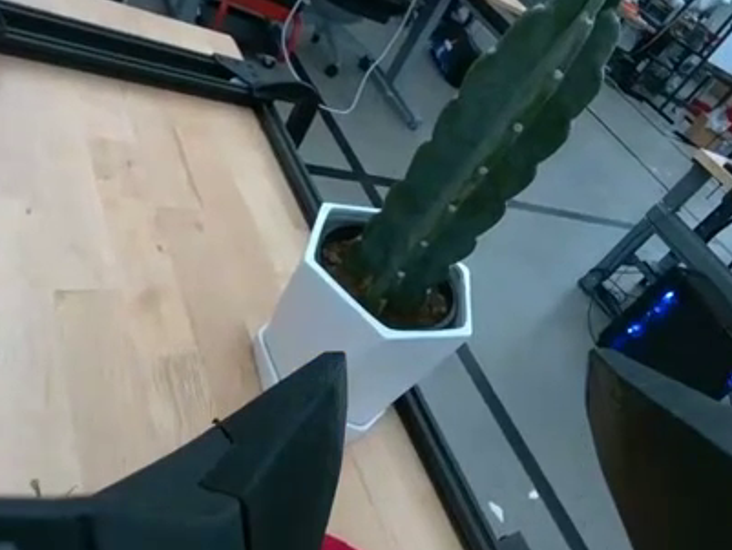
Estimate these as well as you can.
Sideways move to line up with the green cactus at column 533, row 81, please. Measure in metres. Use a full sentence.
Lining my fingers up with the green cactus at column 533, row 81 takes a sideways move of 0.058 m to the right.
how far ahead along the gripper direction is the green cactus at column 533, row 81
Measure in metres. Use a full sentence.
Along the tool axis, the green cactus at column 533, row 81 sits beyond the tool tip by 0.245 m.
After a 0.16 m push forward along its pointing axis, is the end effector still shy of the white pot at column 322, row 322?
Yes
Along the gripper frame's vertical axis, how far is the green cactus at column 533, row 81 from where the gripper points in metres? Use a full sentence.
In gripper coordinates, the vertical delta from the gripper's pointing axis to the green cactus at column 533, row 81 is 0.041 m up.
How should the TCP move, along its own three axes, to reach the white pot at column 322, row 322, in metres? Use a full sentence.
The fingertips will meet the white pot at column 322, row 322 after a gripper-frame move of 0.068 m to the left, 0.114 m down and 0.265 m forward.
